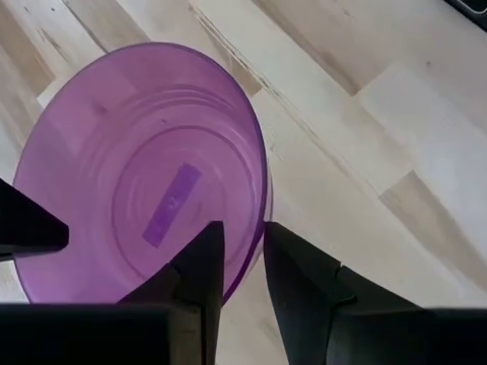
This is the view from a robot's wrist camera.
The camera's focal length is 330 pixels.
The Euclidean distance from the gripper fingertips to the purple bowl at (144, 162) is 8 centimeters.
